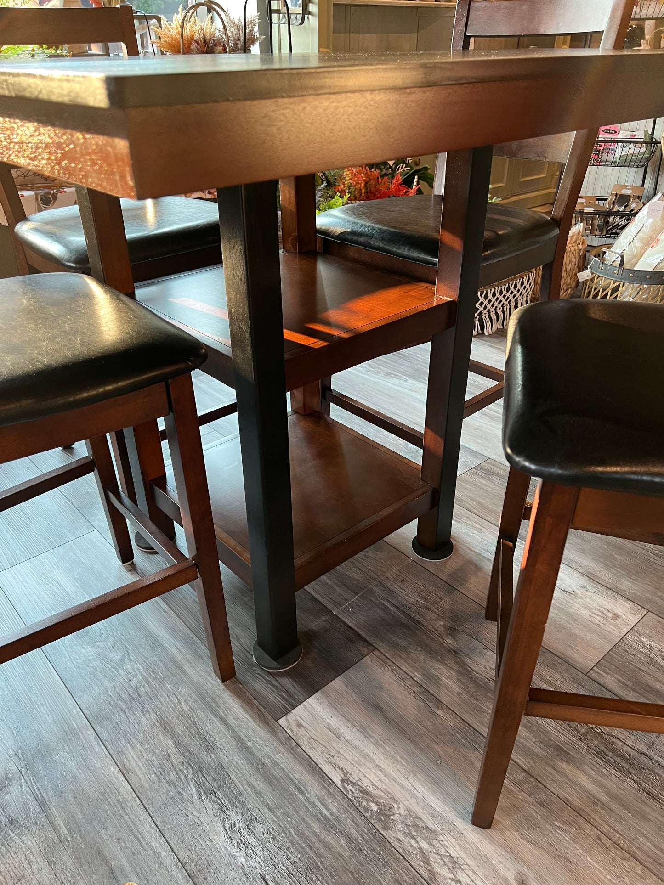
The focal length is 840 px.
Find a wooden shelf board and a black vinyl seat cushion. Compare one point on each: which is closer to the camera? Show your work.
Wooden shelf board: at (312, 313), depth ≈ 145.7 cm
Black vinyl seat cushion: at (422, 231), depth ≈ 162.7 cm
Comparison: 145.7 < 162.7
Closer to the camera: wooden shelf board
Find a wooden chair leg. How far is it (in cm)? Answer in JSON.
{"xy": [522, 639], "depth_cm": 112.1}
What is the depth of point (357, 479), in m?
1.766
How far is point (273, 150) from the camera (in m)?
0.875
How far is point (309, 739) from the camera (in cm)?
142.3
